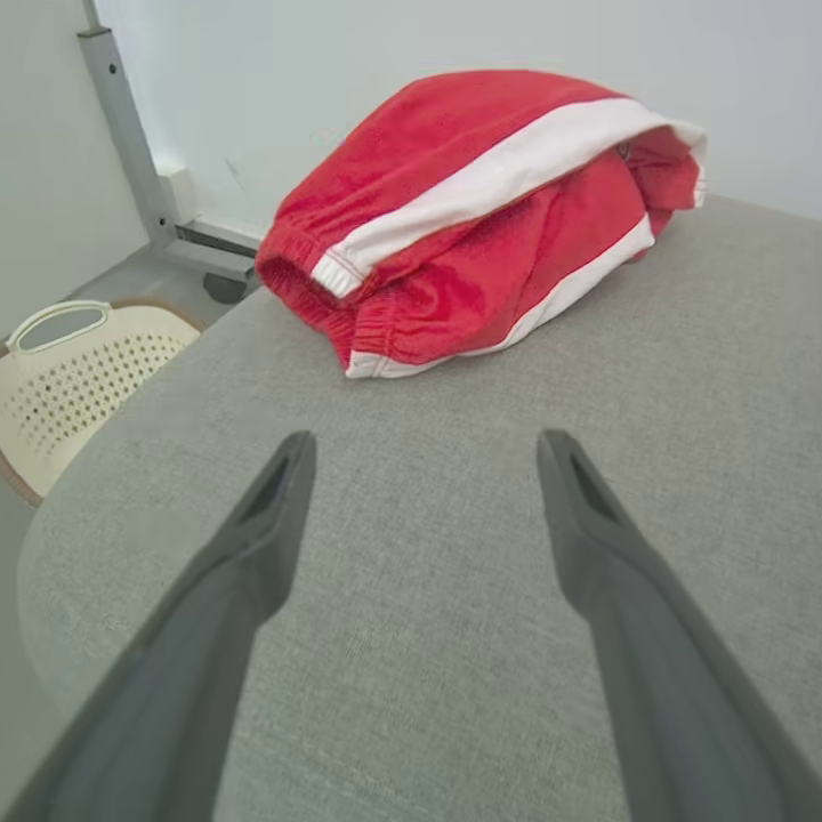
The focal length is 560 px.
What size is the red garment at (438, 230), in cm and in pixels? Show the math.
Real size ≈ 20.4 cm
Edge pixels: (310, 323), (624, 98)
Size in the image = √((624 − 310)² + (323 − 98)²) = 386 px
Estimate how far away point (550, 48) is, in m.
0.571
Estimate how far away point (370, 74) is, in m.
0.669
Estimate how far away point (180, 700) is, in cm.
6.2
